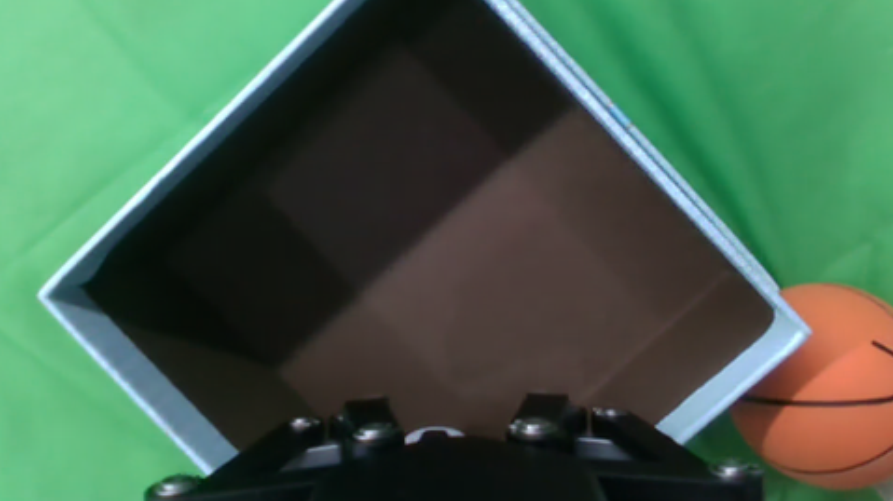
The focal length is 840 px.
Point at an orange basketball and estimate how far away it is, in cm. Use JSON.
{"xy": [834, 418], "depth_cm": 22.5}
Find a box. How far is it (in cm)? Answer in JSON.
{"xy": [420, 237], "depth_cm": 29.3}
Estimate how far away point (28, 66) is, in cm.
30.7
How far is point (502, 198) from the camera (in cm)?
28.9
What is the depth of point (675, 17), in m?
0.28
